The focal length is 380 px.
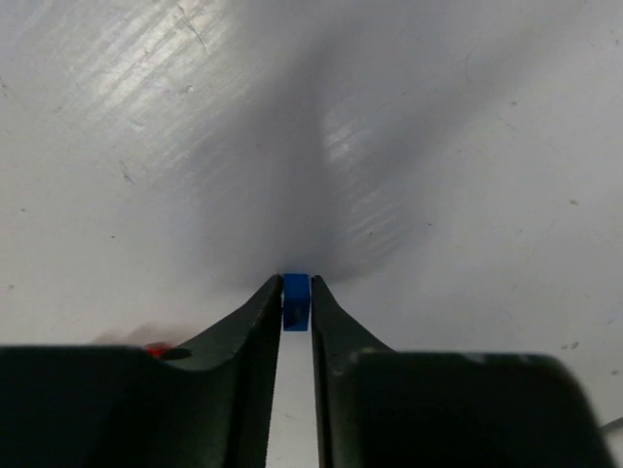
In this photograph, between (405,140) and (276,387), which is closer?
(405,140)

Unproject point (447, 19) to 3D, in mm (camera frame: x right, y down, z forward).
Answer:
(40, -63, 110)

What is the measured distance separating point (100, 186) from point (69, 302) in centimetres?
5.3

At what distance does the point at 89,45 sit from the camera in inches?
4.13

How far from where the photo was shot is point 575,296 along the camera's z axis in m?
0.17

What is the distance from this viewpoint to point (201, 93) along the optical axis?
4.48 inches

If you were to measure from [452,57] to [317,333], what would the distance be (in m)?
0.09

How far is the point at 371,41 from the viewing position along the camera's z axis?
0.364ft

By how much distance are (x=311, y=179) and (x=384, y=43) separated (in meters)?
0.05

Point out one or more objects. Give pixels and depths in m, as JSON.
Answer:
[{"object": "small blue lego", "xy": [296, 300], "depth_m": 0.138}]

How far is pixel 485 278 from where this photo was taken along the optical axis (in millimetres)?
159

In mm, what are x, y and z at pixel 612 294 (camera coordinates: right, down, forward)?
(137, 26, 171)

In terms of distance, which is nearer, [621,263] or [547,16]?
[547,16]

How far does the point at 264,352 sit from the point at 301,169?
0.200ft

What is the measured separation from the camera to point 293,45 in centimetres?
11.0

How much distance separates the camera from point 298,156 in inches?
4.96

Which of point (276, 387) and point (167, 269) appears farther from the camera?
point (276, 387)

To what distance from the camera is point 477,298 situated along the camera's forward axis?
164mm
